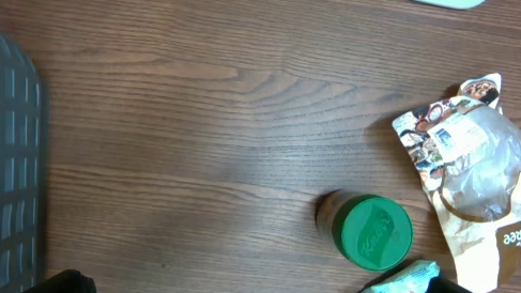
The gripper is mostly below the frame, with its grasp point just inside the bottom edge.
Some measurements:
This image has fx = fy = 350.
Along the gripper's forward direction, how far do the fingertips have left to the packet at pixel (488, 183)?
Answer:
24.5 centimeters
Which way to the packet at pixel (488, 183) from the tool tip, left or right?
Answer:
Right
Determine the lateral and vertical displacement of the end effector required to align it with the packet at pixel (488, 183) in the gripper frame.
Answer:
Right: 24.1 centimeters and down: 9.9 centimeters
